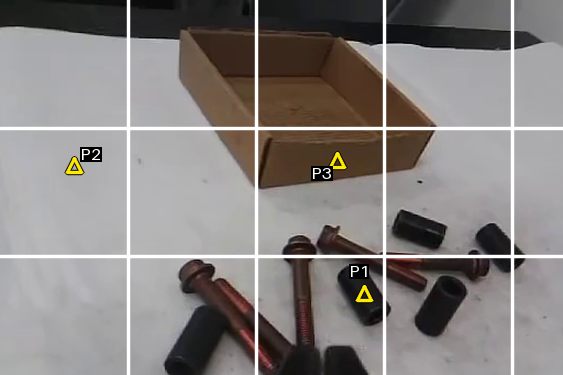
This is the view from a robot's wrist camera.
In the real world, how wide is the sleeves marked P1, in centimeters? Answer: 1.8
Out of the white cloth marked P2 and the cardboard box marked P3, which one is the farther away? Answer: cardboard box
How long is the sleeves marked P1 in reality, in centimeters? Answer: 3.6
